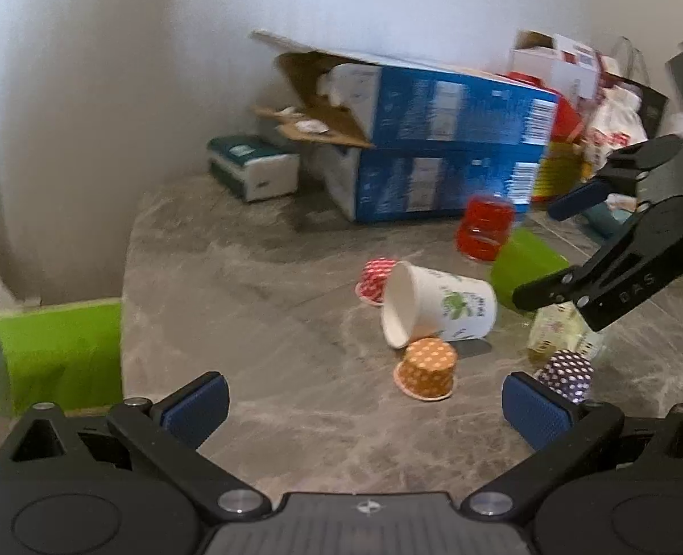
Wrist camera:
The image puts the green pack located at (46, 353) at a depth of 323mm.
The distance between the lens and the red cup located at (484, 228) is 469mm.
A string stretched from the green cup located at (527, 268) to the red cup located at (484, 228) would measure 102mm.
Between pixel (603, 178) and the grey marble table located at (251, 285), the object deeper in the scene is the grey marble table located at (251, 285).
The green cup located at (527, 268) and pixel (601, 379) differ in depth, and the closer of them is pixel (601, 379).
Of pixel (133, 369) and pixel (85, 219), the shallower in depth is pixel (133, 369).
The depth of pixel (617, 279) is 175mm.
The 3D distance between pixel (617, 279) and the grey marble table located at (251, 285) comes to 329mm.
